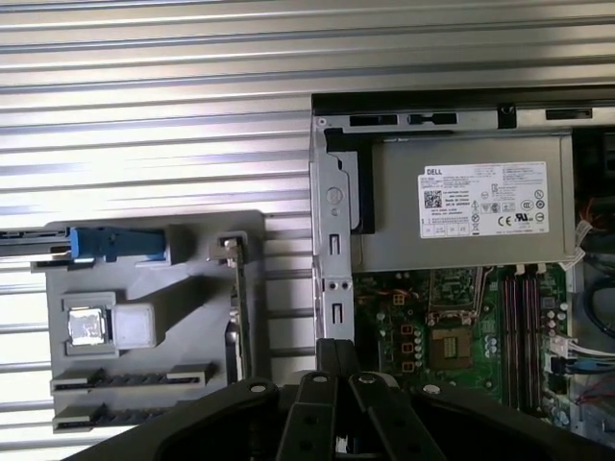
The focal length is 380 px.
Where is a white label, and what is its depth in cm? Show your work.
Position in the image: (487, 199)
Endpoints: (419, 202), (546, 197)
Size in the image = √((546 - 419)² + (202 - 197)²) = 127 px
True size ≈ 7.7 cm
Distance = focal length × true size / size in the image = 380 × 7.7 / 127 = 23.0 cm
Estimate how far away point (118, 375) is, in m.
0.374
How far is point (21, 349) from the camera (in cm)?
37.9
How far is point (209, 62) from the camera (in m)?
0.374
